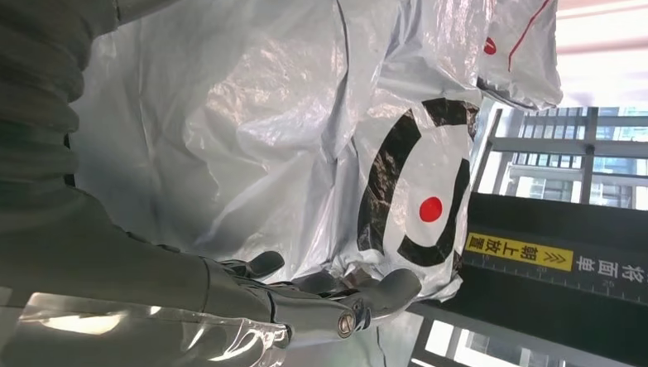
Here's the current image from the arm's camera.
what depth is point 612,290 at
Measure in inches. Digits only.
10.7

How much distance separates the camera from point 529,103? Measure in inches. Digits only.
15.0

Work out how far point 624,280 is from the camera's viewpoint. Measure in inches. Digits only.
10.8

Check whether the distance from the camera to point 624,328 exceeds 6 inches. (Y/N)
Y

What's the distance from my viewpoint to point 617,311? Measure in inches. Digits only.
10.3

What's the depth to point 638,298? Measure in inches. Digits only.
10.3

